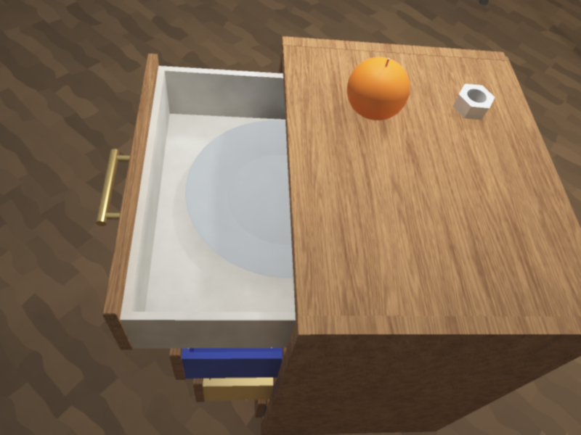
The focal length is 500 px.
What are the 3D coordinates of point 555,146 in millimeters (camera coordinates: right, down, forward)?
(695, -188, 1301)

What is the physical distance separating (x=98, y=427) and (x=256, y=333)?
47.8 centimetres

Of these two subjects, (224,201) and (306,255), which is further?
(224,201)

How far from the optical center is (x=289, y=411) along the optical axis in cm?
68.1

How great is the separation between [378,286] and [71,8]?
1.32m

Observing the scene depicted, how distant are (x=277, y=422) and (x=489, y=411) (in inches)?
16.29

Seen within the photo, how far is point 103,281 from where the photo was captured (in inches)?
37.38

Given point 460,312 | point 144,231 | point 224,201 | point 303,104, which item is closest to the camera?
point 460,312

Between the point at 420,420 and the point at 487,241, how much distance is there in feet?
1.33

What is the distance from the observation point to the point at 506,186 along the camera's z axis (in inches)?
21.56

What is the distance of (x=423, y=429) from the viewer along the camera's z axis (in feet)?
2.77

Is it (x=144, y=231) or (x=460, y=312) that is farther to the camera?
(x=144, y=231)

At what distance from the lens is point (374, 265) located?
1.551ft

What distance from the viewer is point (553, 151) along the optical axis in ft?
4.23

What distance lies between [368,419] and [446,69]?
519 mm

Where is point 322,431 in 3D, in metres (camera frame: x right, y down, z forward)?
(0.054, 0.356, 0.822)

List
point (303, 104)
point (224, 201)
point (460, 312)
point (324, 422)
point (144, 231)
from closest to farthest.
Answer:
1. point (460, 312)
2. point (144, 231)
3. point (303, 104)
4. point (224, 201)
5. point (324, 422)

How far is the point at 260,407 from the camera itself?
76.5 centimetres

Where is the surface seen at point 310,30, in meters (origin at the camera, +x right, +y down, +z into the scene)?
(0.058, -0.547, 1.449)

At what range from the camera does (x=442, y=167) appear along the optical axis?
1.811 feet

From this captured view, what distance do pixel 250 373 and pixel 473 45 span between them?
1.29 meters

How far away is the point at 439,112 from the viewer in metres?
0.60

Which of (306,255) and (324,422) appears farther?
(324,422)
